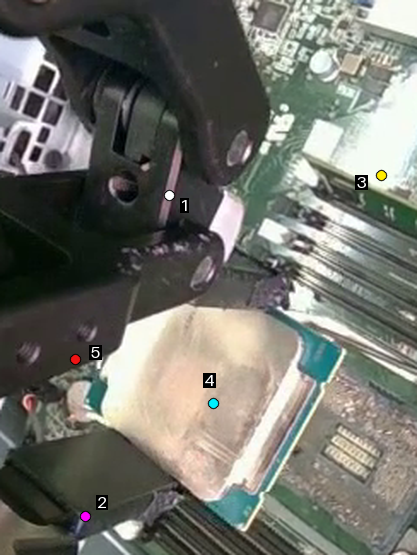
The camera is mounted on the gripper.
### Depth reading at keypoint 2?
About 12.0 centimetres

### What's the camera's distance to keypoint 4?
About 14.3 centimetres

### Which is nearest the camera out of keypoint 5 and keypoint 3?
Keypoint 5

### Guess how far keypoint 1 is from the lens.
About 10.6 centimetres

